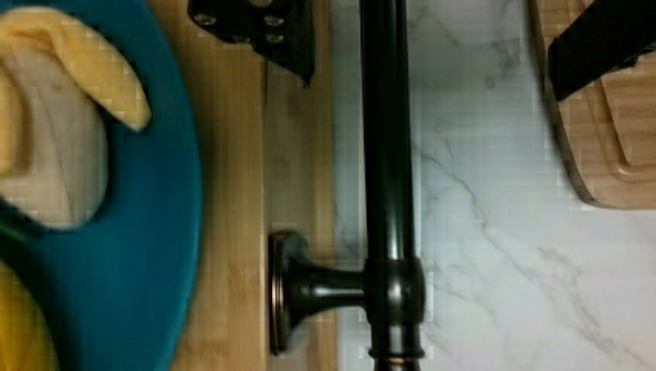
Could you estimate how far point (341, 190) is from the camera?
30.2 cm.
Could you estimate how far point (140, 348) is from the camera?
16.3 cm.
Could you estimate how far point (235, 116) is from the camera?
17.8 cm.
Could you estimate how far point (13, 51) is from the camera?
15.3 cm.
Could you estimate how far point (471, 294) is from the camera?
28.1 cm.
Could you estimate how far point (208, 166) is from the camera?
17.8 cm.
